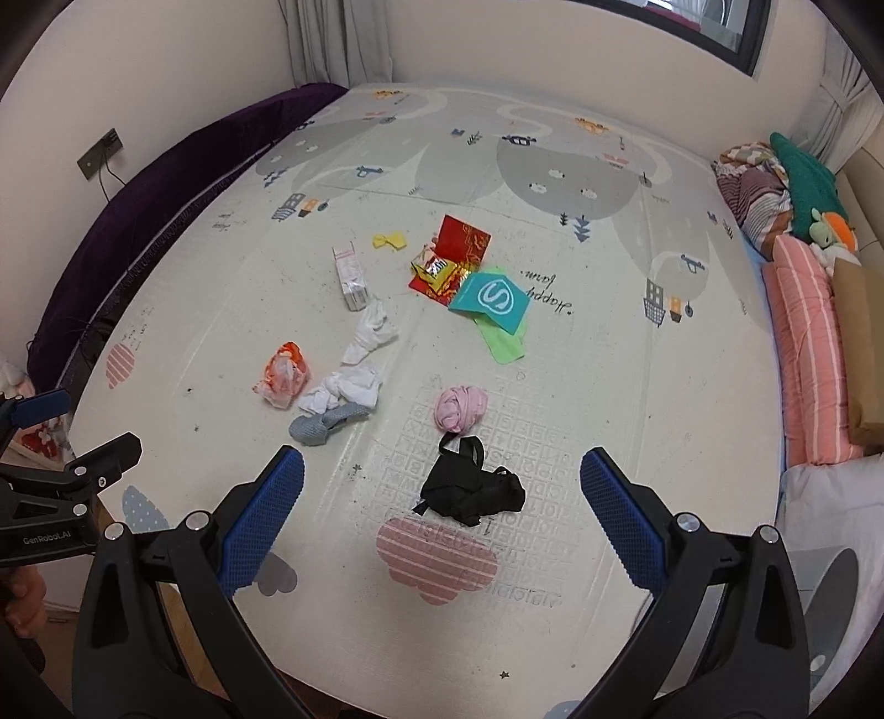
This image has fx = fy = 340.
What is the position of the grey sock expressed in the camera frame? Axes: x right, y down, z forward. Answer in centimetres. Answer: (-15.9, 9.2, 44.2)
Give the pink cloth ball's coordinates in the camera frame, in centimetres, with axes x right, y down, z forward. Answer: (2.4, 6.7, 42.9)
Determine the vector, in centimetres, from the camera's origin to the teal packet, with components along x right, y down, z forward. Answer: (7.4, -8.6, 52.7)
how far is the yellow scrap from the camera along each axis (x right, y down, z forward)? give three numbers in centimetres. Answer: (-10.1, -22.3, 62.5)
